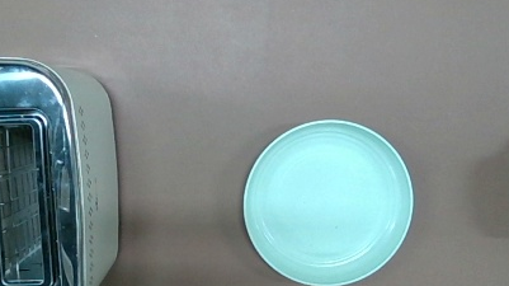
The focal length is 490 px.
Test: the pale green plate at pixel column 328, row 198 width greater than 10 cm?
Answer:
yes
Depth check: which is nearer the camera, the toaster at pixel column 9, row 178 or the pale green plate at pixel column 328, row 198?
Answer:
When the toaster at pixel column 9, row 178 and the pale green plate at pixel column 328, row 198 are compared by distance to the camera, the closer is the toaster.
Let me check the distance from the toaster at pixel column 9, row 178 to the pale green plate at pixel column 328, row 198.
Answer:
The segment joining the toaster at pixel column 9, row 178 and the pale green plate at pixel column 328, row 198 has a length of 360 mm.
